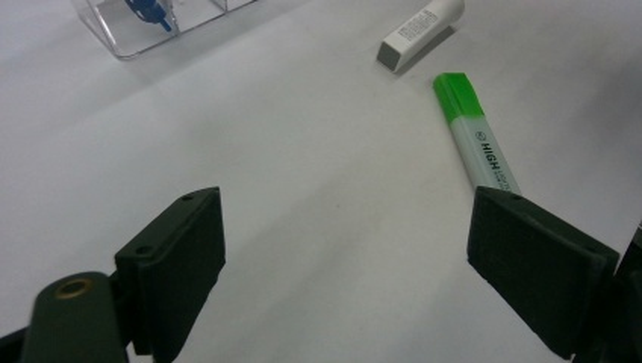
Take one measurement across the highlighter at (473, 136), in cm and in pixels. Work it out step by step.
Real size: about 2.5 cm
Opposite edges: (456, 144), (491, 128)
Size in pixels = sqrt((491 - 456)^2 + (144 - 128)^2) = 38 px
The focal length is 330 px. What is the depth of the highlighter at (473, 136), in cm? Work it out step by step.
Distance = focal length * real size / size in pixels = 330 * 2.5 / 38 = 21.7 cm
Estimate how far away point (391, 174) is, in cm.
20.7
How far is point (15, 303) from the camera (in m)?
0.15
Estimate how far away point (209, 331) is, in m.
0.15
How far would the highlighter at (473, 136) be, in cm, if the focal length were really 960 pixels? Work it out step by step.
Distance = focal length * real size / size in pixels = 960 * 2.5 / 38 = 63.2 cm
